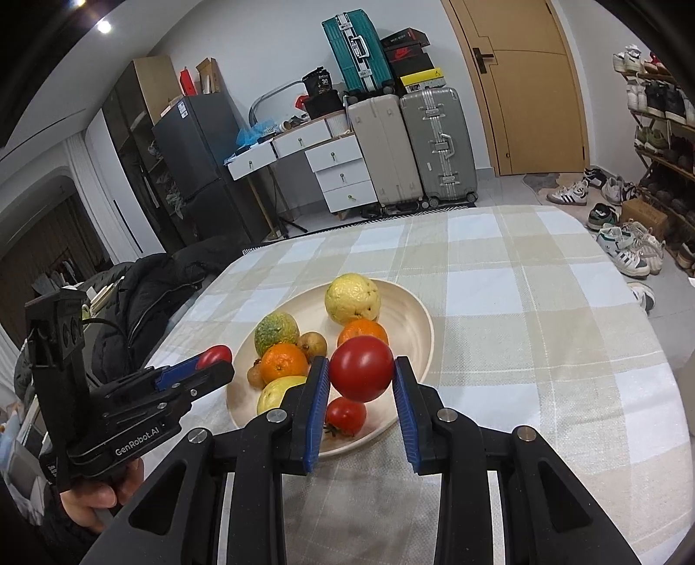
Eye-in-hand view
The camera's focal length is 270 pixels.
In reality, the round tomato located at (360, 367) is 0.028 meters wide.
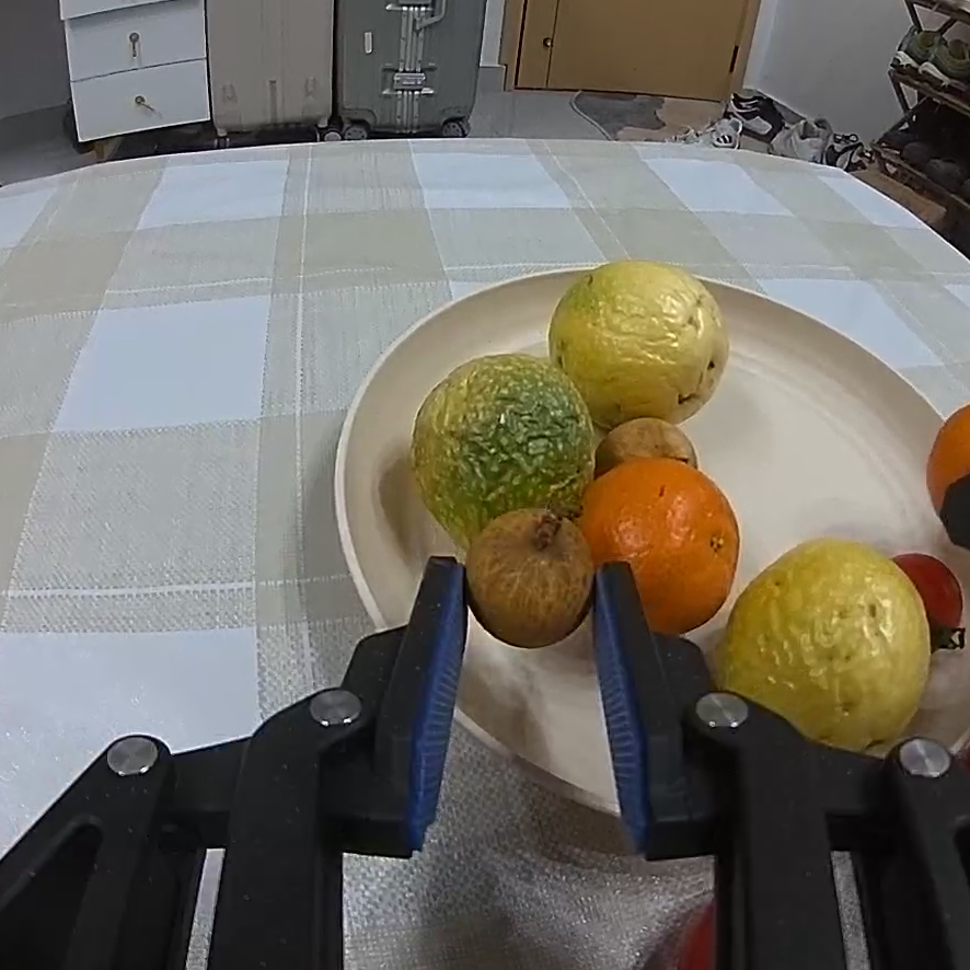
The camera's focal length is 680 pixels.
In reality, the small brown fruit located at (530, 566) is 0.022 meters wide.
